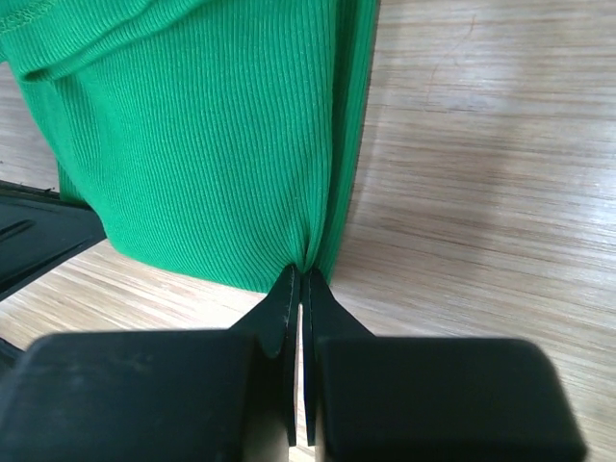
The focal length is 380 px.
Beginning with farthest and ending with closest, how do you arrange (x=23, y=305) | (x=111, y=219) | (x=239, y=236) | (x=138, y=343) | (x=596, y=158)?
(x=23, y=305) > (x=111, y=219) > (x=239, y=236) > (x=596, y=158) > (x=138, y=343)

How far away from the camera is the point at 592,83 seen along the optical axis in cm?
9.0

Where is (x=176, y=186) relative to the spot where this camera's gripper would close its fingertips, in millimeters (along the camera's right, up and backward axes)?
(-51, 36, -3)

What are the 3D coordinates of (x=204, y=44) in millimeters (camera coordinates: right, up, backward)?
(-36, 63, -127)

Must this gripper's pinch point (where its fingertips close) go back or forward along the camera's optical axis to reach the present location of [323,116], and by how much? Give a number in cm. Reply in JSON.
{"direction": "back", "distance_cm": 3.0}

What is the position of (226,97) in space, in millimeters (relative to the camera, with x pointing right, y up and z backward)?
(-29, 46, -130)

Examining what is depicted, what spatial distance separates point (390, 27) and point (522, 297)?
9.1 cm

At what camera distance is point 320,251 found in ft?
0.46

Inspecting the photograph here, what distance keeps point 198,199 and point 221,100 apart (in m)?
0.04

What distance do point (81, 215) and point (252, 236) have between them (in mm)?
101

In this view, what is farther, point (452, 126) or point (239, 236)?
point (239, 236)

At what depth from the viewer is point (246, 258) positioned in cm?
14.9

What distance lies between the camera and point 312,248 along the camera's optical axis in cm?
13.8

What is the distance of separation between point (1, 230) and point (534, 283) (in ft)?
0.70

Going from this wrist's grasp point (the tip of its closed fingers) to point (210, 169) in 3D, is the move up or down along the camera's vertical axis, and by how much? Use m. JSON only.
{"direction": "up", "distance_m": 0.041}

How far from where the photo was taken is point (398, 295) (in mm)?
138

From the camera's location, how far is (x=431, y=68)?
0.346 feet

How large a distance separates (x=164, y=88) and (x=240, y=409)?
5.30 inches

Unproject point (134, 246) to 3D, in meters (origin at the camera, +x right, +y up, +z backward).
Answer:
(-0.084, -0.008, -0.180)

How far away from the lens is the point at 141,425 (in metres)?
0.03

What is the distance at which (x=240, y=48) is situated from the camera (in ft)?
0.40

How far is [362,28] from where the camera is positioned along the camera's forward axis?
0.355 ft

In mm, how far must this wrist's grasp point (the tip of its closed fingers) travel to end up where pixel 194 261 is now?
49

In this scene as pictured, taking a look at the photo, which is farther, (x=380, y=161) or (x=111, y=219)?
(x=111, y=219)

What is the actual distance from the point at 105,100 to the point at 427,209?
0.14 metres

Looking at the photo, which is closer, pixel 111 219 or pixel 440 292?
pixel 440 292

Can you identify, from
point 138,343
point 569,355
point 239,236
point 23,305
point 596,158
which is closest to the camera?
point 138,343
